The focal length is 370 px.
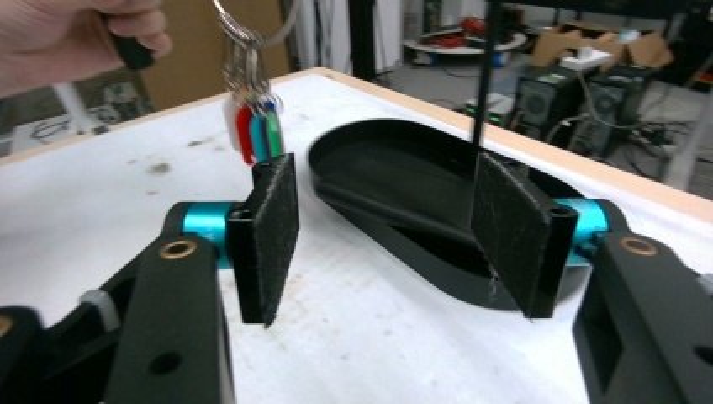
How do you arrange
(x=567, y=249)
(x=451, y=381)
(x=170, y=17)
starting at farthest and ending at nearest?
(x=170, y=17), (x=451, y=381), (x=567, y=249)

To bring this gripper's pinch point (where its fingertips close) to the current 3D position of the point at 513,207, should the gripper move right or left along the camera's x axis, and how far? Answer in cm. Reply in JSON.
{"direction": "right", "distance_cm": 3.0}

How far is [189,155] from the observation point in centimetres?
46.6

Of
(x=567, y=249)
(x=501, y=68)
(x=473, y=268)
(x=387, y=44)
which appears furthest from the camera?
(x=501, y=68)

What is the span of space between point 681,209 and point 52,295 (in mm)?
548

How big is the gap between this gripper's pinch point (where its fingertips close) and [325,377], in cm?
15.2

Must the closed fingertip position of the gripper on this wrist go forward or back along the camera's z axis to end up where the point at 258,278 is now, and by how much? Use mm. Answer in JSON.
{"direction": "back", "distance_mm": 35}

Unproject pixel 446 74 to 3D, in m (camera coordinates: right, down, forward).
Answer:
(0.635, -0.893, 2.577)

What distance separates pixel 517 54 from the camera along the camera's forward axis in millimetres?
2859

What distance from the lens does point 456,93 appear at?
2.295 metres

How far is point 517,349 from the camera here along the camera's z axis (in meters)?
0.230

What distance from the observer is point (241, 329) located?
0.253 meters

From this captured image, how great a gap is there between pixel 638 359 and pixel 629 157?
186.6cm

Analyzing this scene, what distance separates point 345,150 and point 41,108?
7.870 feet

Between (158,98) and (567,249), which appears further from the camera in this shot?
(158,98)

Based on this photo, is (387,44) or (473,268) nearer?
(473,268)

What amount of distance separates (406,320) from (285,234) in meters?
0.180

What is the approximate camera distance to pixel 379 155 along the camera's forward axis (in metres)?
0.435

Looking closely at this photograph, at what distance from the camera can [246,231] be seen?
0.245 feet

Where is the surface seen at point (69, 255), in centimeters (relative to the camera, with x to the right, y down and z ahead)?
(-25.9, 4.8, 32.7)

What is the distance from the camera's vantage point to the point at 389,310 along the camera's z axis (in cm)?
25.9

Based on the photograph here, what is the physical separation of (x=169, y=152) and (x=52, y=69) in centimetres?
21.4

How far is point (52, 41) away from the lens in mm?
257

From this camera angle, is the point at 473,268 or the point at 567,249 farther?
the point at 473,268

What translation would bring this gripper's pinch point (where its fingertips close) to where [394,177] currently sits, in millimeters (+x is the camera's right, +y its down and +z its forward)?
(32, -32, 283)

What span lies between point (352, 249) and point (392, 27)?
2.342 meters

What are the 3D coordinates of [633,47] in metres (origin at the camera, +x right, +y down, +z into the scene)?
(1.470, -0.815, 1.928)
